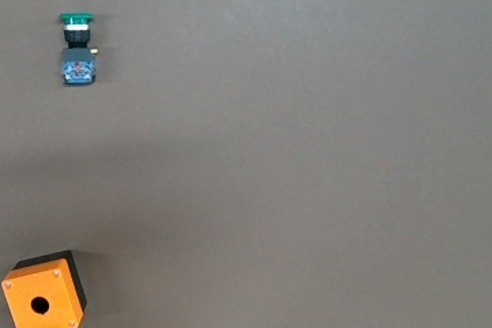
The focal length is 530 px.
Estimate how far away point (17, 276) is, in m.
0.610
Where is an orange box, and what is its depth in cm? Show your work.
Position in the image: (44, 294)
Edges: (8, 305), (80, 287)
Apparent size = sqrt((80 - 8)**2 + (305 - 287)**2) = 74 px
True size ~ 8.6 cm
Distance = focal length * true size / apparent size = 530 * 8.6 / 74 = 61.6 cm
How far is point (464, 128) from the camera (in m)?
0.620
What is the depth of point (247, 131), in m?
0.627
